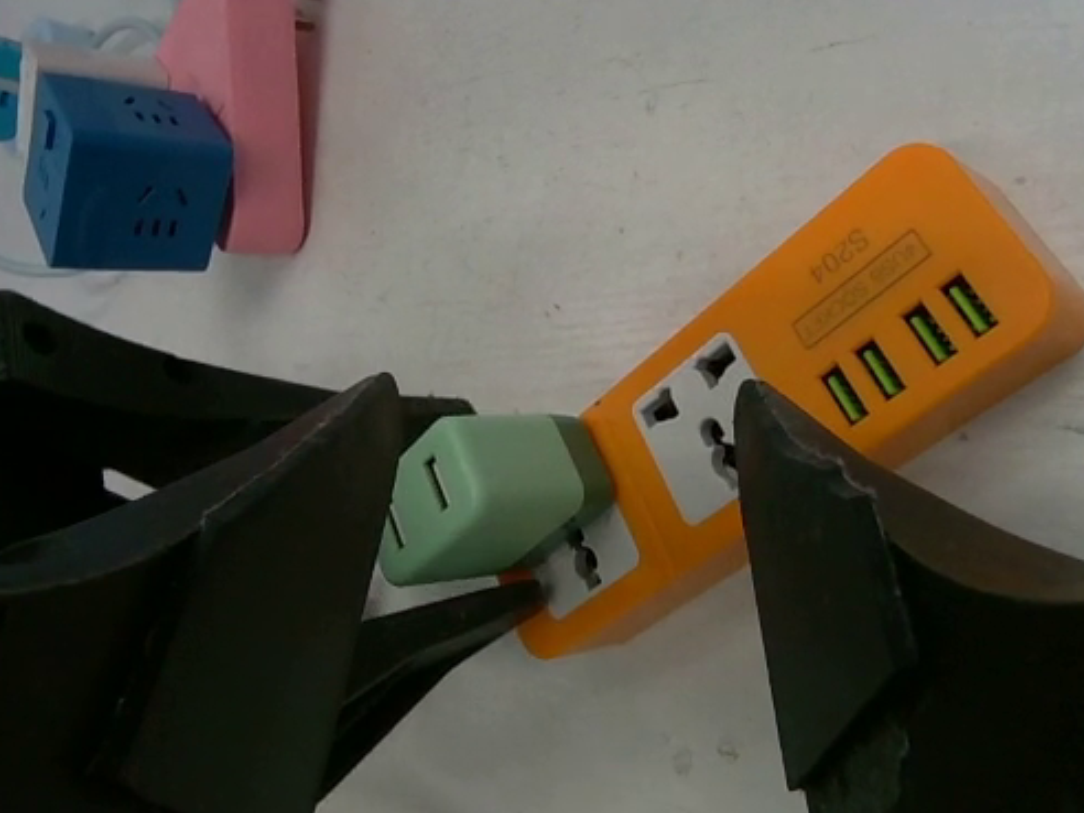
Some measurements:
Does the blue cube at column 128, row 168 have a width larger than 40 millimetres? Reply YES or NO. YES
Given that the blue cube at column 128, row 168 won't move, must the green block at column 492, row 492 go left or right to reach it? left
Can you tell whether the green block at column 492, row 492 is farther from the camera or closer to it than the blue cube at column 128, row 168? closer
is the blue cube at column 128, row 168 down or up from the green block at column 492, row 492 in the photo? one word answer up
